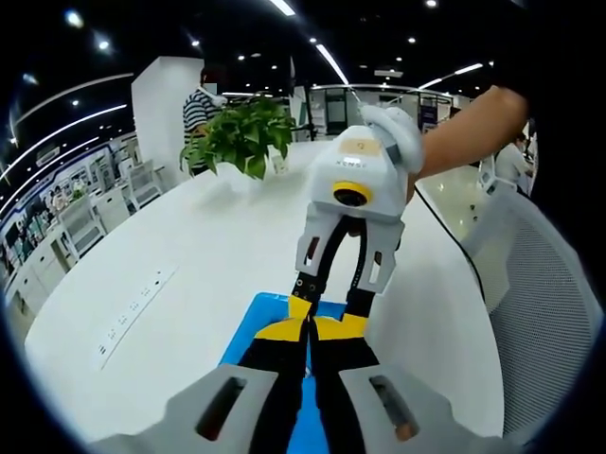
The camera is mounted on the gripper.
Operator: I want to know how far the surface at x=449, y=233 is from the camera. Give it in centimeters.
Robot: 37.3
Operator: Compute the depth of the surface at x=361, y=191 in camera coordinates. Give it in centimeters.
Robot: 11.9
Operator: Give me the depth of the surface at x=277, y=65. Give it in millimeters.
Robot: 3617
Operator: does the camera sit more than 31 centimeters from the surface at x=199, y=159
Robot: yep
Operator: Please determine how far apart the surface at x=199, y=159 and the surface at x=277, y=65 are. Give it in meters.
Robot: 4.846
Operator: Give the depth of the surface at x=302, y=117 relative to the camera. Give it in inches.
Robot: 69.6
